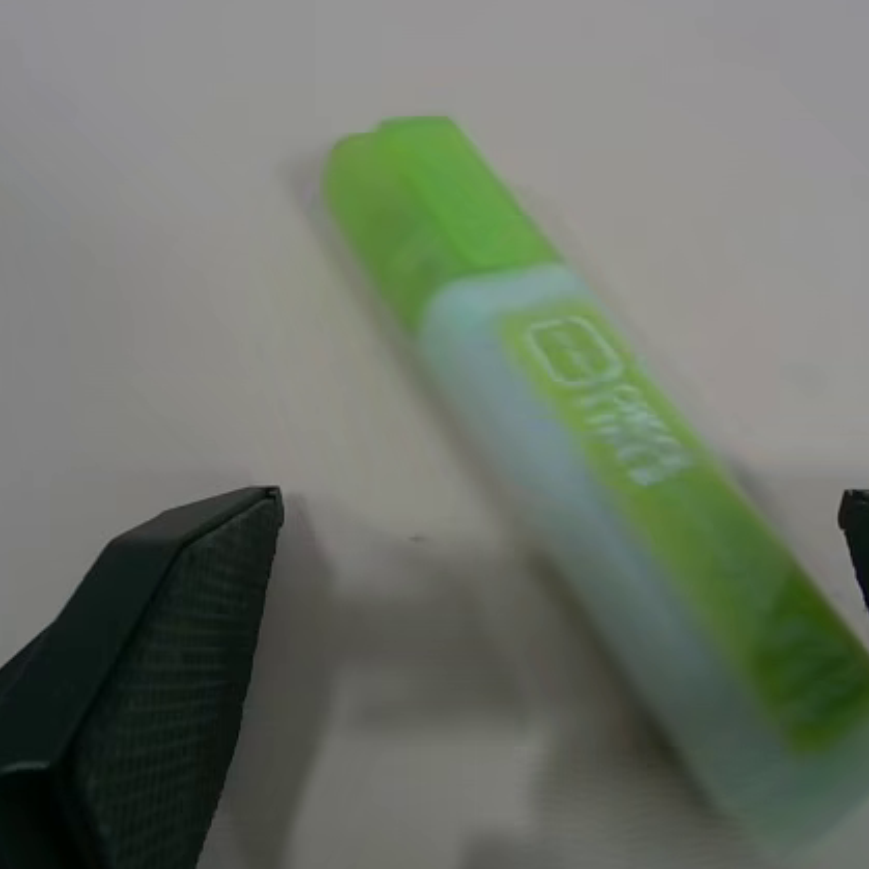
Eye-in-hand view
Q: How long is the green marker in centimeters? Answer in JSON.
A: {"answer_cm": 11.2}
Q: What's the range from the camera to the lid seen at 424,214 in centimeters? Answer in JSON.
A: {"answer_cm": 11.4}
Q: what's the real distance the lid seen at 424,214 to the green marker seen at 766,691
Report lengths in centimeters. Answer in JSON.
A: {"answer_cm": 7.6}
